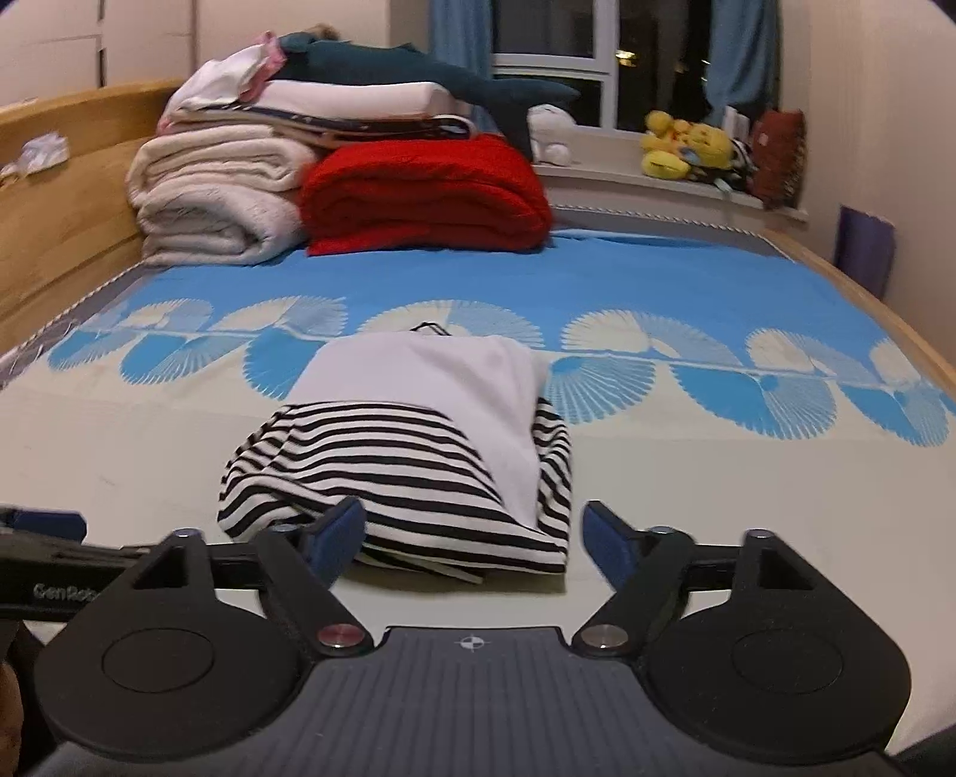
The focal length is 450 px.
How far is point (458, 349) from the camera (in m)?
0.41
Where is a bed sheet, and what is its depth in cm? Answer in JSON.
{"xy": [722, 389], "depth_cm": 51.8}
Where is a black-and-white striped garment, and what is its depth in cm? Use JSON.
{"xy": [423, 484], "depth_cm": 29.8}
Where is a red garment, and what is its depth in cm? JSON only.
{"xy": [376, 195], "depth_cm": 89.1}
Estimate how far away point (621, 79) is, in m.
1.71
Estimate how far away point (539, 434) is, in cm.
39.8
